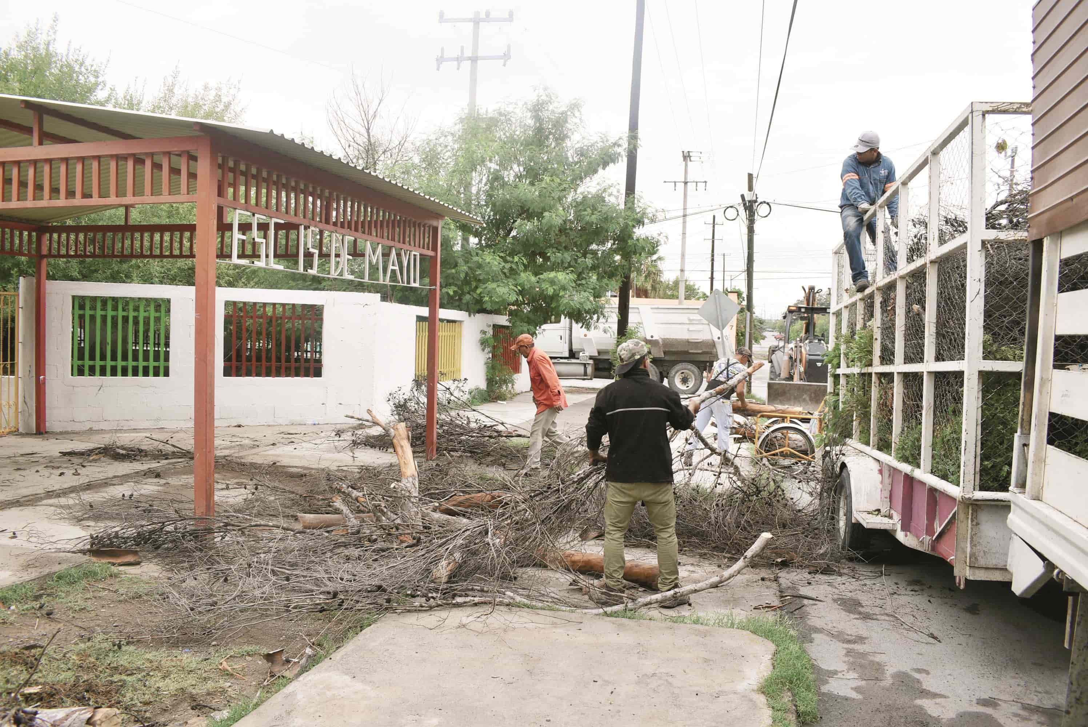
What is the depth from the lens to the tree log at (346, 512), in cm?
623.0
